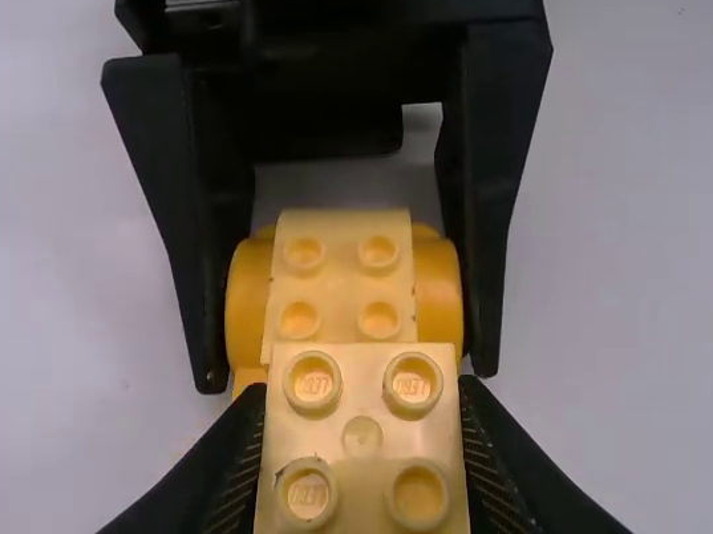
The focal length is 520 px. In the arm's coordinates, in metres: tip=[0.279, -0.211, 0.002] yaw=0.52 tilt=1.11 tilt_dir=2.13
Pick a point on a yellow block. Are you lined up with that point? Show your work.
Yellow block: pixel (363, 481)
Going straight down, the gripper lands at: (363, 408)
Offset right in the picture ≈ 0.001 m
Offset up in the picture ≈ -0.013 m
Picture right, in the arm's axes = (cos(yaw), sin(yaw)) = (cos(0.52), sin(0.52)) = (0.868, 0.497)
Picture up, in the arm's axes = (-sin(yaw), cos(yaw)) = (-0.497, 0.868)
Move = offset right × picture right + offset up × picture up = 0.001 × (0.868, 0.497) + (-0.013) × (-0.497, 0.868) = (0.007, -0.011) m
Target = tip + move = (0.279, -0.211) + (0.007, -0.011) = (0.286, -0.222) m
Length of the move = √(0.007² + (-0.011)²) = 0.013 m
Lined up (within 0.02 m)? 0.013 < 0.02, so yes
